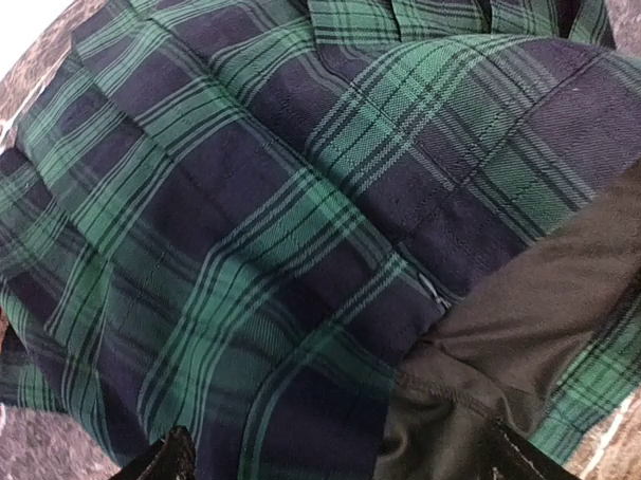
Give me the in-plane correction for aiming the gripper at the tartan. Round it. 4 centimeters left, 5 centimeters up.
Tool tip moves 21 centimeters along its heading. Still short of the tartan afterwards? No.
